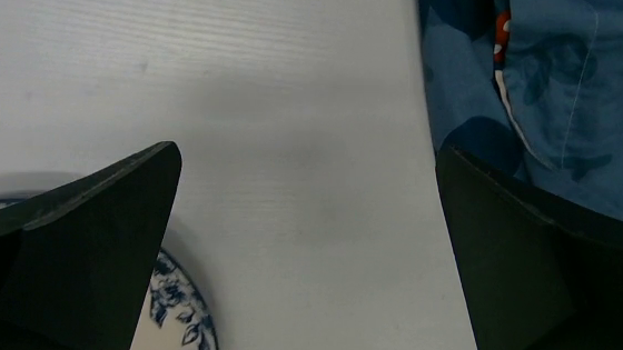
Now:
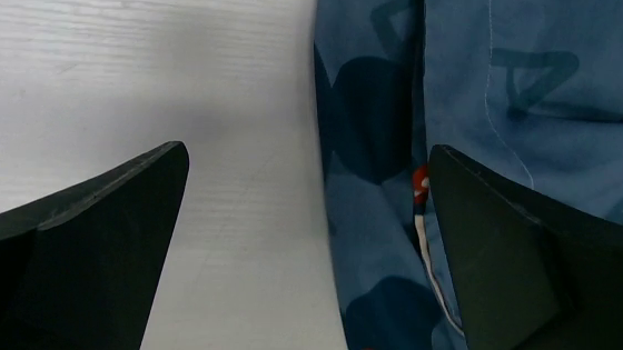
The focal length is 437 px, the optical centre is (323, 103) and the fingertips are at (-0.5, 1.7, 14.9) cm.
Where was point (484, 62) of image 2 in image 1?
out of view
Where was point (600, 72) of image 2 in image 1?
out of view
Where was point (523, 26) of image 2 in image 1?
out of view
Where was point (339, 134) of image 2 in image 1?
out of view
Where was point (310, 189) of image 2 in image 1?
[410, 42]
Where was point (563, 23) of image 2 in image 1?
out of view
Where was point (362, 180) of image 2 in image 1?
[453, 28]
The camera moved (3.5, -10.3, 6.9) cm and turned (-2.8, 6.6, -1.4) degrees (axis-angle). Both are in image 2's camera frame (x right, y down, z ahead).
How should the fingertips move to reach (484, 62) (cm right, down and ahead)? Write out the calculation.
Same point in image 1: out of view, so can't triangulate
Depth by eye: about 25.2 cm
Right of the camera = (x - centre x) * depth / focal length = (484 - 323) * 25.2 / 437 = 9.3 cm
Down from the camera = (y - centre y) * depth / focal length = (62 - 103) * 25.2 / 437 = -2.4 cm
Offset = (right, down, depth) - fingertips = (9.3, -2.4, 25.2) - (-0.5, 1.7, 14.9) = (9.8, -4.1, 10.3) cm
If I closed now, would that point be between the fingertips? no
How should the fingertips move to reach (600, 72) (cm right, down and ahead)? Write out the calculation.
Same point in image 1: out of view, so can't triangulate
Depth by eye: about 24.3 cm
Right of the camera: about 15.6 cm
Down from the camera: about -1.7 cm
Offset = (right, down, depth) - fingertips = (15.6, -1.7, 24.3) - (-0.5, 1.7, 14.9) = (16.1, -3.4, 9.4) cm
If I closed now, would that point be between the fingertips? no
